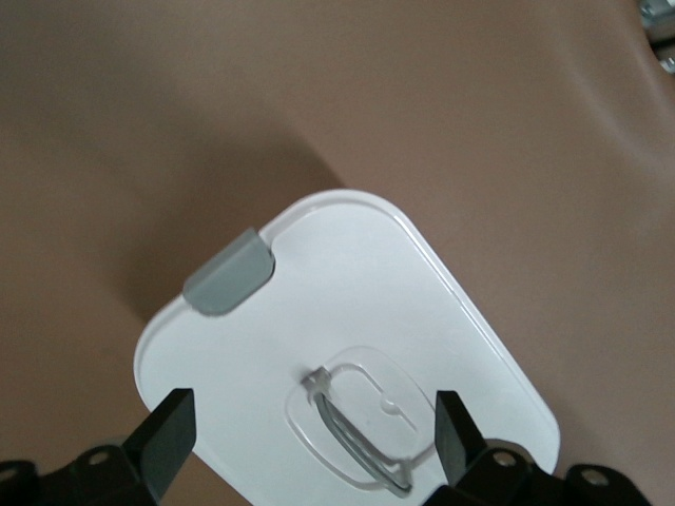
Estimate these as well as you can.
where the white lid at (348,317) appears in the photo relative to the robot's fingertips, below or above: above
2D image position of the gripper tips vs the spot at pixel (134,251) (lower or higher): lower
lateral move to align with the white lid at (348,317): 1.6 cm to the right
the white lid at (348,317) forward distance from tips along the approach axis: 13.1 cm
